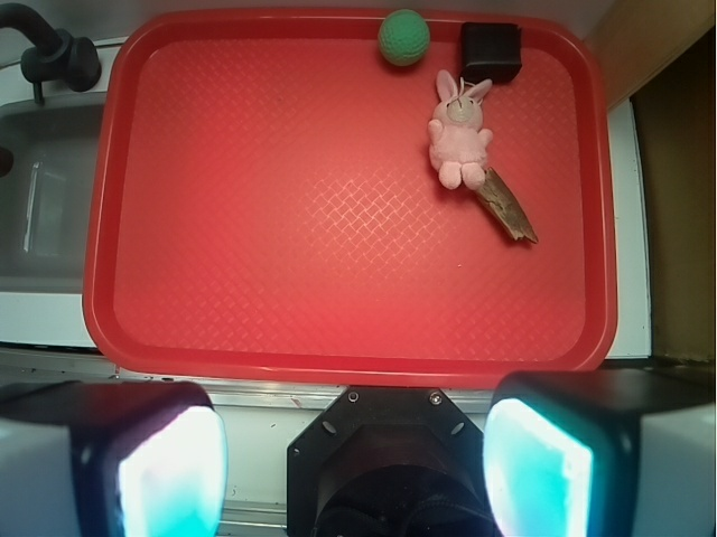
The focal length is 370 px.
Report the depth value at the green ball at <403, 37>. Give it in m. ~0.276m.
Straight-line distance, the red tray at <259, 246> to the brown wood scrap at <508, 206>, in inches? ~7.6in.
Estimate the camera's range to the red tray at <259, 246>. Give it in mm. ~293mm.
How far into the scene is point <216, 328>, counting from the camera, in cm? ~28.8cm.
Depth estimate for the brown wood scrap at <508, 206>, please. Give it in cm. ~27.1cm.
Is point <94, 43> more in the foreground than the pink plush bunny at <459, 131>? Nope.
